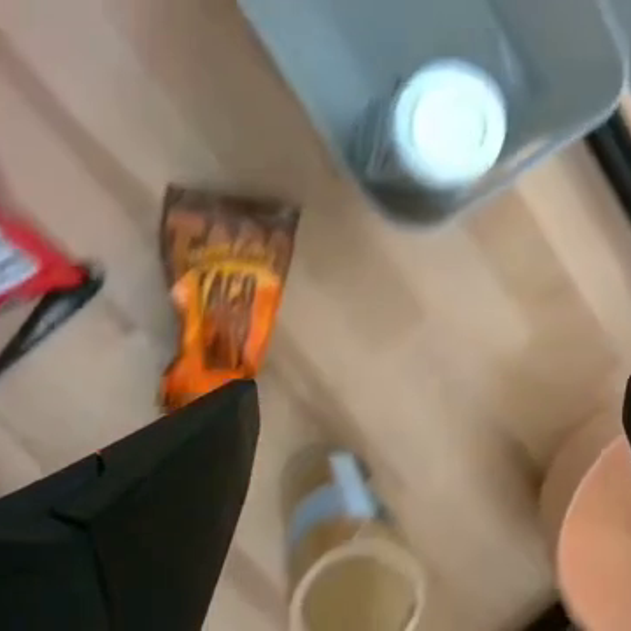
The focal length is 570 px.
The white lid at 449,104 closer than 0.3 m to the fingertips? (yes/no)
yes
